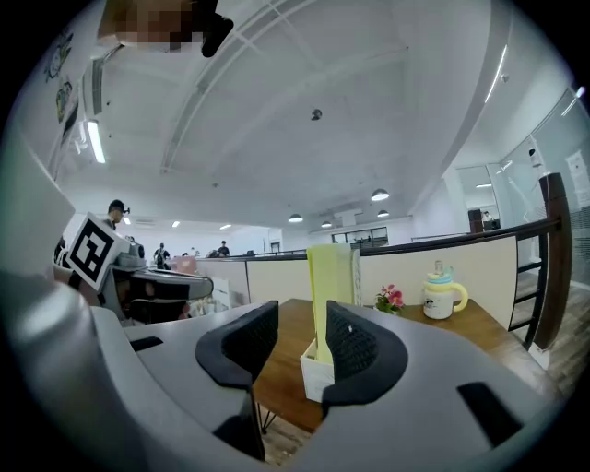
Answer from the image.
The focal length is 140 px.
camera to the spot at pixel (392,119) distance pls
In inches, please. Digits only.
81.8

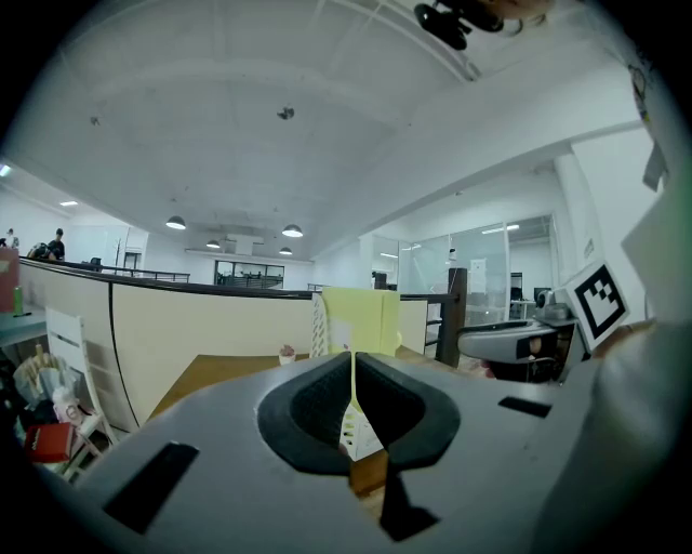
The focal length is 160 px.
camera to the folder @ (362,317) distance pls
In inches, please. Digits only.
10.6

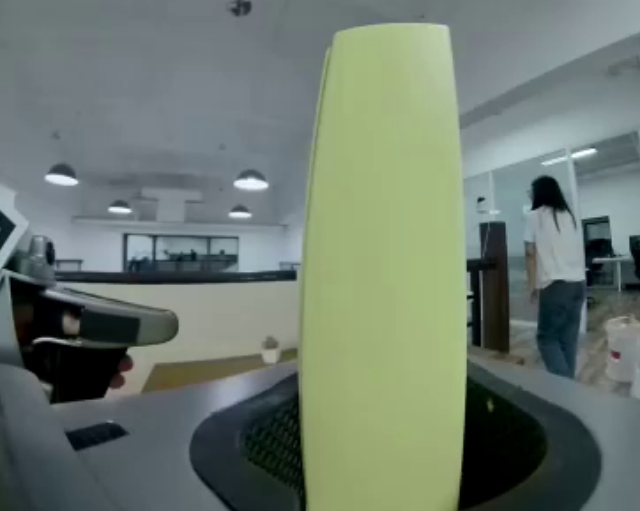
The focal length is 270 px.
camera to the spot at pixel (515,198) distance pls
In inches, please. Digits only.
120.2

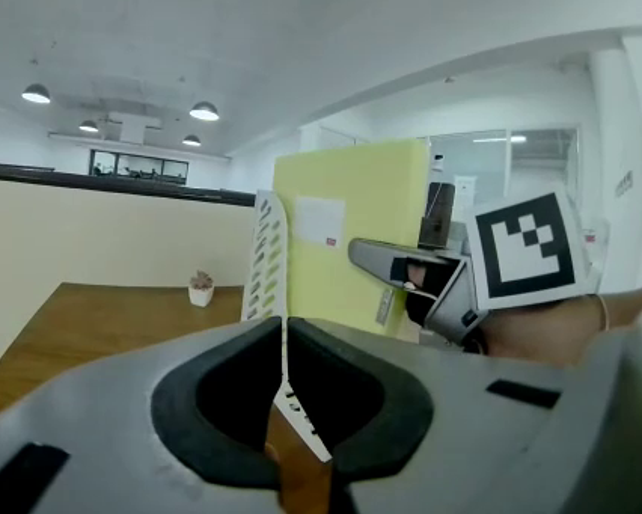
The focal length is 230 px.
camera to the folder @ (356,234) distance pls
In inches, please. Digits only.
9.6

